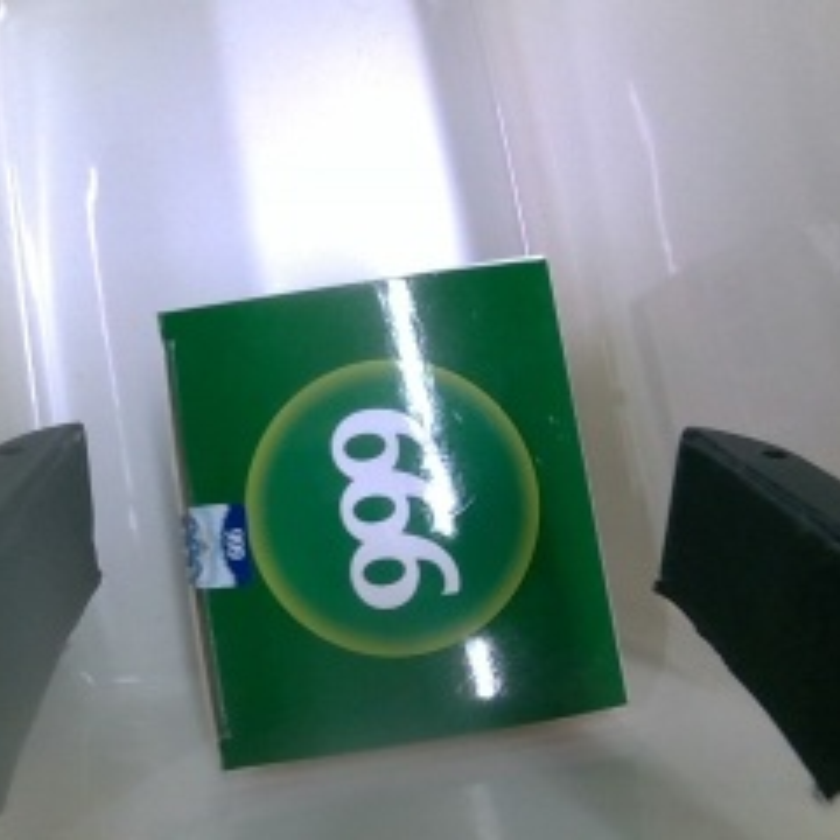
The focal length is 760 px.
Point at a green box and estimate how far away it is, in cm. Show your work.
Location: (390, 519)
Opposite edges: (354, 284), (424, 737)
Apparent size = √((424 - 354)² + (737 - 284)²) = 458 px
Actual size ≈ 8.9 cm
Distance from the camera = focal length · actual size / apparent size = 760 · 8.9 / 458 = 14.8 cm
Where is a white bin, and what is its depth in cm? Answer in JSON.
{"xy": [29, 134], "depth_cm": 23.1}
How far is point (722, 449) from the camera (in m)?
0.090
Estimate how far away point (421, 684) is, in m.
0.146
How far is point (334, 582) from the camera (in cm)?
14.8
